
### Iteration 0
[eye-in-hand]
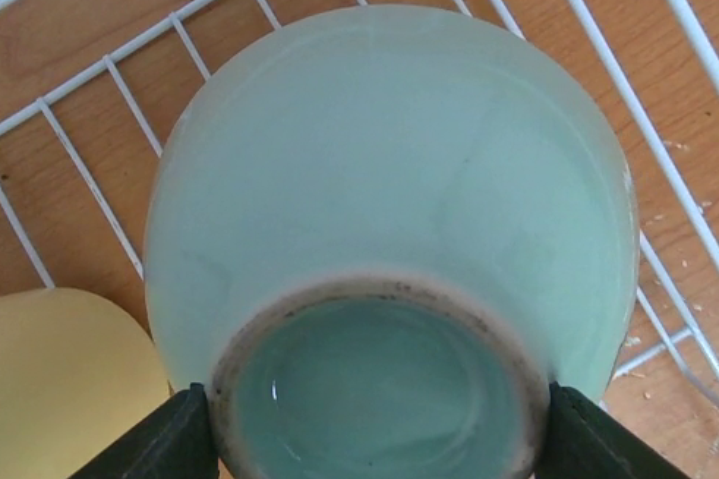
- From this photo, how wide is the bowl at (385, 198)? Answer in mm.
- approximately 86 mm

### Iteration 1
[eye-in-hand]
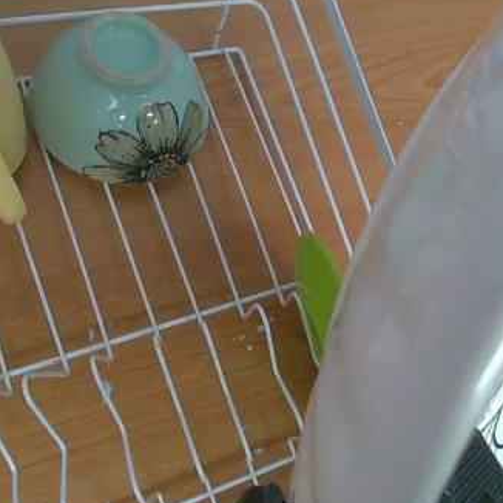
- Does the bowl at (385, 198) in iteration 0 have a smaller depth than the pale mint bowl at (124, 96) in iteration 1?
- yes
